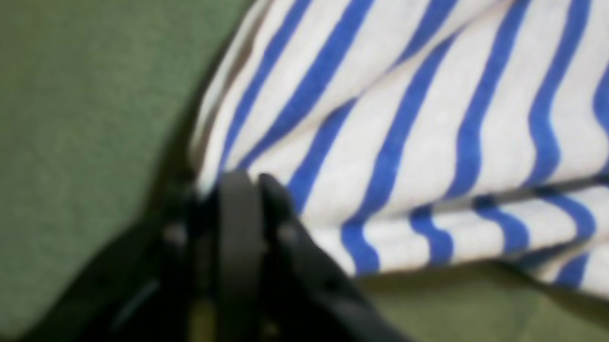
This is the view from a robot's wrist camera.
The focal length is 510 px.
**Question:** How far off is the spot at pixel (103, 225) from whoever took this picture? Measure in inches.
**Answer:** 4

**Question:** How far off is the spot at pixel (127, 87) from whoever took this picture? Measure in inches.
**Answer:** 4

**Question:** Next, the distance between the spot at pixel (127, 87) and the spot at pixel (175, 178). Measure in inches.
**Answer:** 1

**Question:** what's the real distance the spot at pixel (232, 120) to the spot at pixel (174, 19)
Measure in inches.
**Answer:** 1

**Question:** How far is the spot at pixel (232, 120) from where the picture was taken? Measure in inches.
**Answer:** 5

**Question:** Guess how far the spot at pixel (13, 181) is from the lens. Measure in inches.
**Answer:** 4

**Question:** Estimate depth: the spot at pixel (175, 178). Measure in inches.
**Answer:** 4

